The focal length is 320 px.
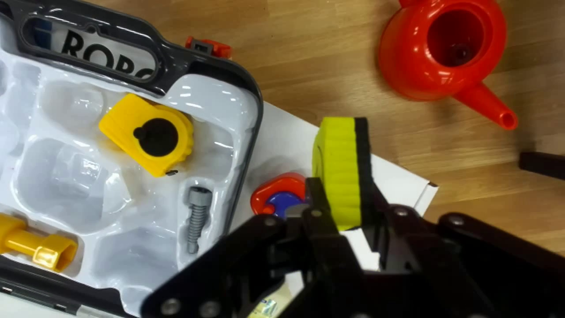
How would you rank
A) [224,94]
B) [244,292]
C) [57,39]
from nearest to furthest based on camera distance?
[244,292], [224,94], [57,39]

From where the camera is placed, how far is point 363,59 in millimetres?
386

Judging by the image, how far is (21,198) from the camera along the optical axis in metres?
0.254

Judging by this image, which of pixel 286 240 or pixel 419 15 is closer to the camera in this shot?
pixel 286 240

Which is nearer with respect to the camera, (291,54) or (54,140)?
(54,140)

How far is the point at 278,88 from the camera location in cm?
39.7

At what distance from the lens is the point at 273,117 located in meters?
0.287

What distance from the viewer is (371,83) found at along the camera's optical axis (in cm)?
38.9

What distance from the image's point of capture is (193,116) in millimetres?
240

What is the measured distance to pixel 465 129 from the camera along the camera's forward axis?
15.36 inches

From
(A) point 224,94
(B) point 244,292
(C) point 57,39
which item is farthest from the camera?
(C) point 57,39

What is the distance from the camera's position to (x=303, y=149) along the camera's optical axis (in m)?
0.291

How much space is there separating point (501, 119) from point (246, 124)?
236 millimetres

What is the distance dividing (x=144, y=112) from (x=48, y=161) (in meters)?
0.099

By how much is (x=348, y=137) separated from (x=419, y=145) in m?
0.273

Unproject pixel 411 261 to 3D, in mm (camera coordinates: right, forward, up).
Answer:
(38, 97, -30)

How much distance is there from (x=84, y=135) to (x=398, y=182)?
0.263 meters

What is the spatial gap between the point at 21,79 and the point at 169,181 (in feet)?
0.425

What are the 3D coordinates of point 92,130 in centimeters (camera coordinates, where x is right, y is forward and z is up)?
(-14.9, 25.3, 2.4)

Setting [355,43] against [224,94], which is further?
[355,43]

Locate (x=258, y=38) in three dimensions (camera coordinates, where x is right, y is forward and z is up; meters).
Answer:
(-0.029, 0.390, 0.147)

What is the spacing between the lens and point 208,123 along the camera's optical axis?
0.261m

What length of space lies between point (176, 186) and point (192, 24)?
22.1 cm
